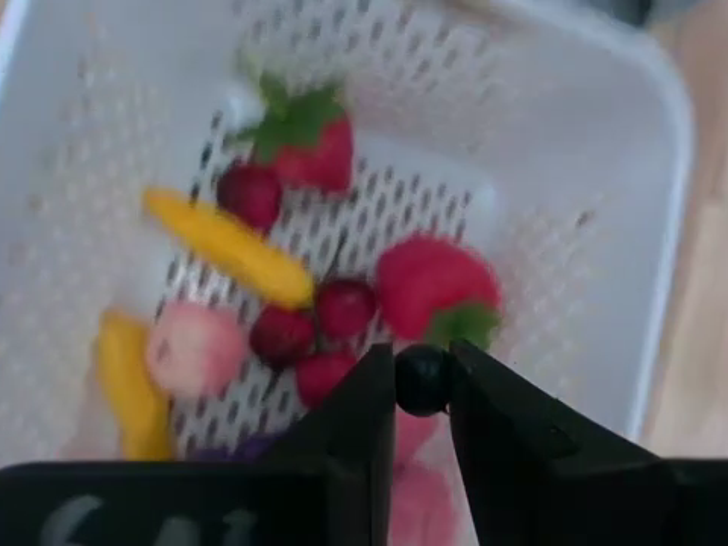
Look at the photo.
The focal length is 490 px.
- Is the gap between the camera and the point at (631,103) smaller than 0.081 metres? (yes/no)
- No.
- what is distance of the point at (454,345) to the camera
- 0.103 metres.
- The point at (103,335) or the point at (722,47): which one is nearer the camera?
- The point at (103,335).
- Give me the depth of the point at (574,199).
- 0.158 metres.
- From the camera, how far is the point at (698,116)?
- 0.219 metres.
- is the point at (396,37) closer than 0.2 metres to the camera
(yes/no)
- Yes.
